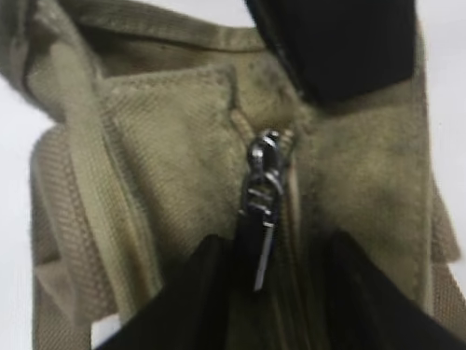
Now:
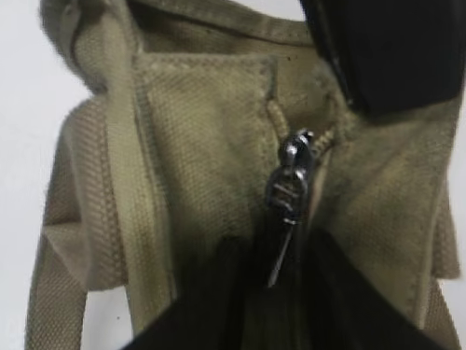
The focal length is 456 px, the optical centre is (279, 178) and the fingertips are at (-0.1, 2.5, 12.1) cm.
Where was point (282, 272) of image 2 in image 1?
[269, 274]
